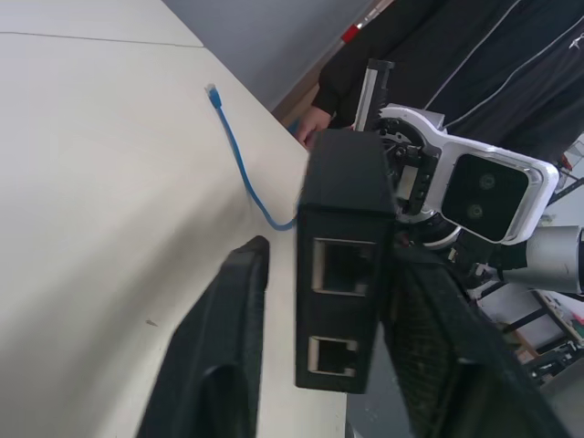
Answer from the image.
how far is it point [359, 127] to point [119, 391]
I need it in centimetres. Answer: 17.9 centimeters or so.
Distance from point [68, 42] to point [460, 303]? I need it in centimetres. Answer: I'd say 38.2 centimeters.
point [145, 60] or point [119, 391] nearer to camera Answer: Going with point [119, 391].
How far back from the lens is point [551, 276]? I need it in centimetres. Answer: Maybe 27.5 centimeters.
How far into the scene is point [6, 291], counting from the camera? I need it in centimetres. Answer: It's 16.5 centimeters away.
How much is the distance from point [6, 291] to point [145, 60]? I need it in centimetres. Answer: About 32.3 centimeters.
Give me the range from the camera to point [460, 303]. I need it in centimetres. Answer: About 6.6 centimeters.
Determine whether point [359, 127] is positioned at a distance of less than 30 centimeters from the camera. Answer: Yep
